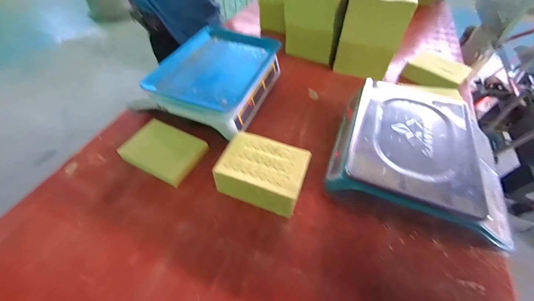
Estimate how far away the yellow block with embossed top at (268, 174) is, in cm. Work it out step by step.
Edge pixels: (217, 160), (301, 187)
True size ≈ 18.2 cm
Size in pixels = √((301 − 217)² + (187 − 160)²) = 88 px
Focal length ≈ 230 px
Depth = focal length × true size / size in pixels = 230 × 18.2 / 88 = 47.6 cm
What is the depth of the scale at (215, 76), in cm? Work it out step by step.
Edge pixels: (144, 76), (256, 113)
True size ≈ 31.3 cm
Size in pixels = √((256 − 144)² + (113 − 76)²) = 118 px
Depth = focal length × true size / size in pixels = 230 × 31.3 / 118 = 61.0 cm
